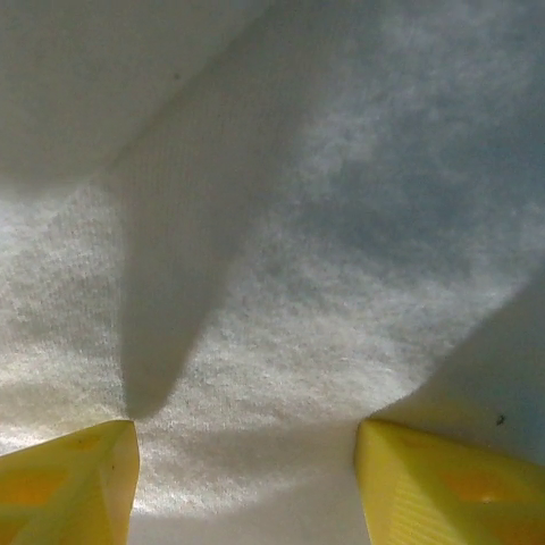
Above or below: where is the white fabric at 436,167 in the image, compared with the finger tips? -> Above
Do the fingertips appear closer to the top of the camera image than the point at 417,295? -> No
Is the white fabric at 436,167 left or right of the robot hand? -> Right
